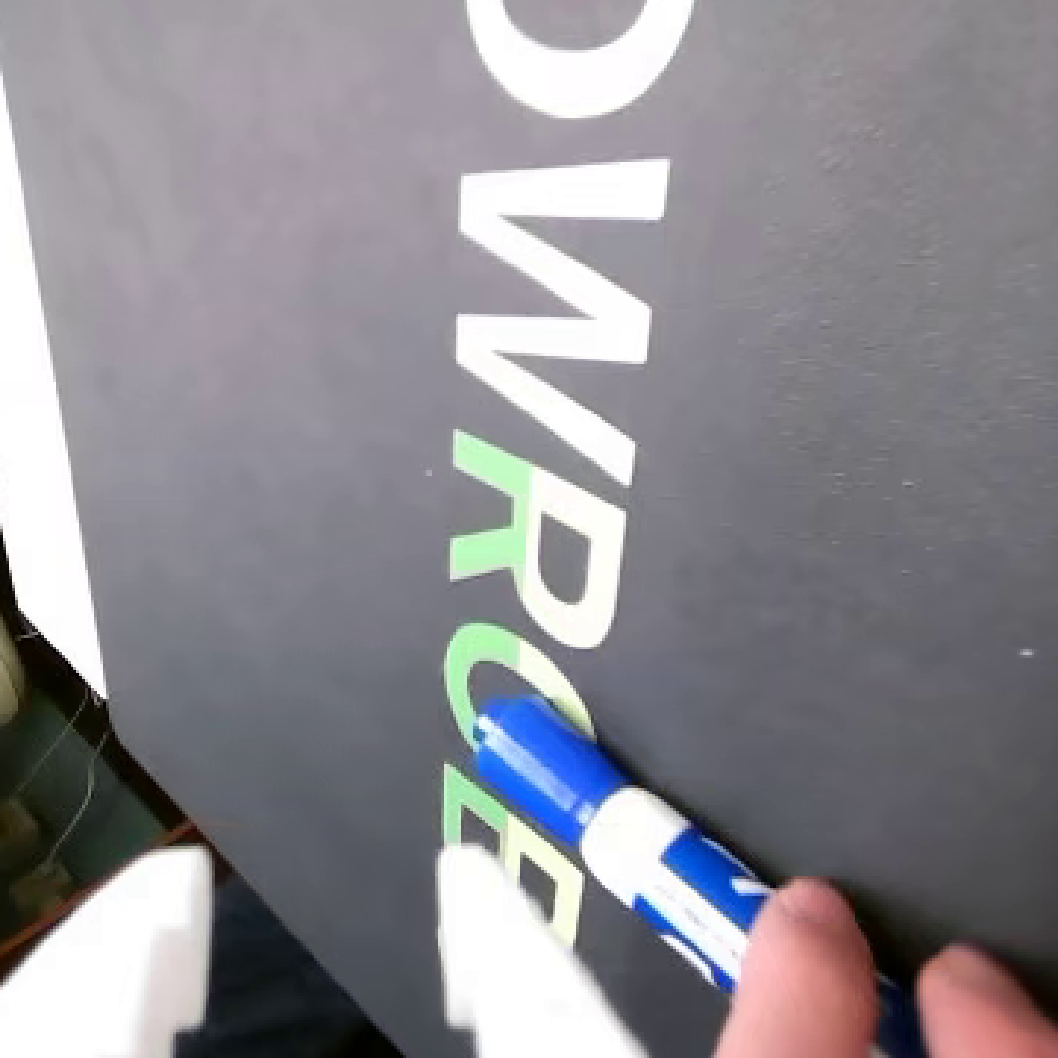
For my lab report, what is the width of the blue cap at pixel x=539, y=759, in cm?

about 1.8 cm

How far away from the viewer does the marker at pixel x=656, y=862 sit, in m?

about 0.168 m

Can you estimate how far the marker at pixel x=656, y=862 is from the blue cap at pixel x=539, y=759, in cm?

about 2.7 cm

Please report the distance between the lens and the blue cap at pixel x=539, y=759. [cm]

about 18.6 cm

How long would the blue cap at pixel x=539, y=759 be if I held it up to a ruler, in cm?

about 2.8 cm

